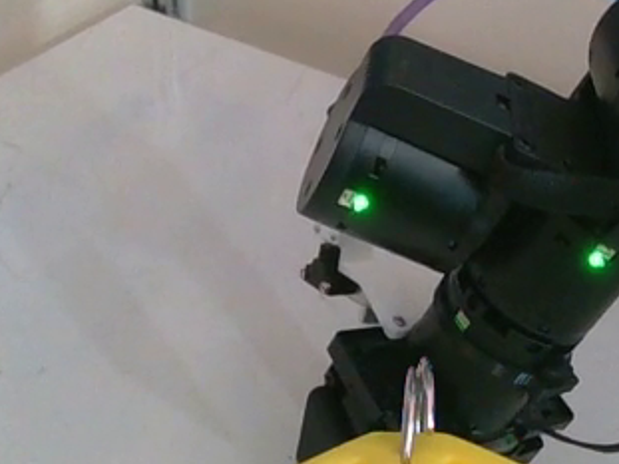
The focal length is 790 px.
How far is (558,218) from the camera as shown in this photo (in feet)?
0.842

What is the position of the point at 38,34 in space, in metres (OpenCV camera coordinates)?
(-0.245, -0.180, 0.732)

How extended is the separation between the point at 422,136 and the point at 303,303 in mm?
282

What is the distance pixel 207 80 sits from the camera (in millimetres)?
709

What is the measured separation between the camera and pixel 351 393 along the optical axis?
32.0 cm

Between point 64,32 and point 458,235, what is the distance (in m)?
0.604

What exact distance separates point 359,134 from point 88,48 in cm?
54.5

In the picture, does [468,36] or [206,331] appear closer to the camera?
[206,331]

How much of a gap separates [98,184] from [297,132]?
0.548 ft

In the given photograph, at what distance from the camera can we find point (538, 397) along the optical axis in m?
0.301

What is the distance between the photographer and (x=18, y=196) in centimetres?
57.5

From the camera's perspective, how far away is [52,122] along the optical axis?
0.643 metres

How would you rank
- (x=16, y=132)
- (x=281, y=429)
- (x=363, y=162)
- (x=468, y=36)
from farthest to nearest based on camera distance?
(x=468, y=36) > (x=16, y=132) > (x=281, y=429) > (x=363, y=162)

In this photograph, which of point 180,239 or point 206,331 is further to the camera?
point 180,239

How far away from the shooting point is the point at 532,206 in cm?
24.8

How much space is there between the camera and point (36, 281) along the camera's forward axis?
517 mm

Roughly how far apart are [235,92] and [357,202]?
462 millimetres

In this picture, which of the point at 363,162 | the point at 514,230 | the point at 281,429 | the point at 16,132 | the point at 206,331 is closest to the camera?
the point at 363,162

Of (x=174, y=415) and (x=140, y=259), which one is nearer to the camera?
(x=174, y=415)

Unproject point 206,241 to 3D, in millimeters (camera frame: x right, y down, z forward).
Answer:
(-70, 6, 554)

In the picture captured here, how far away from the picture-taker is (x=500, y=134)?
0.245 m

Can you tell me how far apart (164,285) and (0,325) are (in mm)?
97

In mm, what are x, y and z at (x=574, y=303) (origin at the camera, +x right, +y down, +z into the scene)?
(94, 25, 270)
